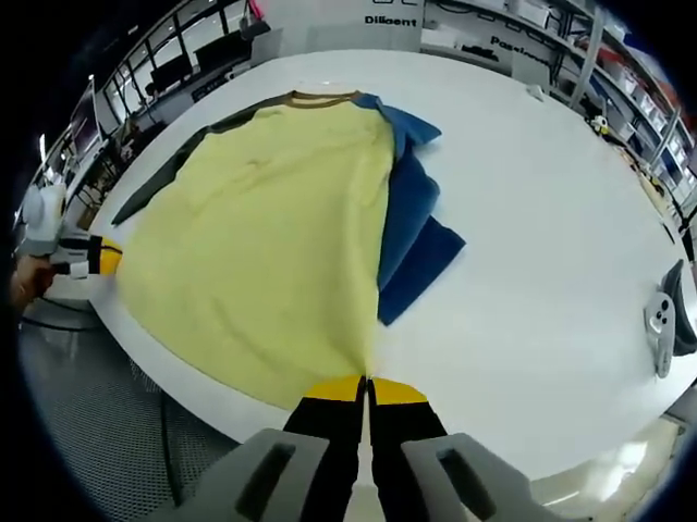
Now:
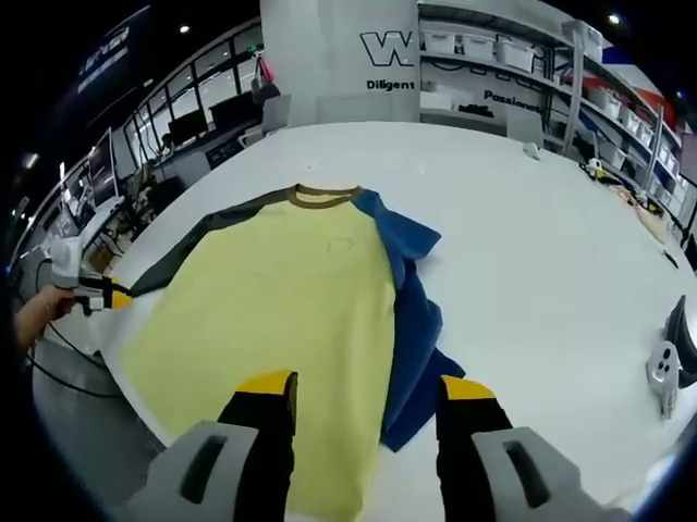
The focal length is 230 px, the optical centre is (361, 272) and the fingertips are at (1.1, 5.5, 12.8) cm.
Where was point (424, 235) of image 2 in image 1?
[425, 127]
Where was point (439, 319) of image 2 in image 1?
[436, 189]
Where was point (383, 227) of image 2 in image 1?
[384, 116]
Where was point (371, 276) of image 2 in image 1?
[369, 158]
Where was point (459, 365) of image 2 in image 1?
[457, 234]
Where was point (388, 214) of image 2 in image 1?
[388, 109]
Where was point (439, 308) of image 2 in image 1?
[437, 184]
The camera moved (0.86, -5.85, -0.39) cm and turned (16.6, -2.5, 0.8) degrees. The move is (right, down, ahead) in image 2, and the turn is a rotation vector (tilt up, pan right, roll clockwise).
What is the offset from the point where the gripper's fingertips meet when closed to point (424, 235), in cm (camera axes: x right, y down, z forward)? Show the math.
Same point in image 1: (425, 127)
Lens distortion: too large to triangulate
Estimated depth ~ 25.5 cm
Right of the camera ~ 7.3 cm
Down from the camera ~ -4.3 cm
From the fingertips = (right, down, depth) - fingertips = (7.3, -4.3, 25.5) - (1.1, 5.5, 12.8) = (6.2, -9.8, 12.7) cm
Is that point where the fingertips would close? no
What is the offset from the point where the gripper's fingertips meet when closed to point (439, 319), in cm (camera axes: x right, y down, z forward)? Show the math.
Same point in image 1: (436, 189)
Lens distortion: too large to triangulate
Estimated depth ~ 18.9 cm
Right of the camera ~ 6.8 cm
Down from the camera ~ 4.0 cm
From the fingertips = (right, down, depth) - fingertips = (6.8, 4.0, 18.9) - (1.1, 5.5, 12.8) = (5.7, -1.5, 6.1) cm
Is that point where the fingertips would close? no
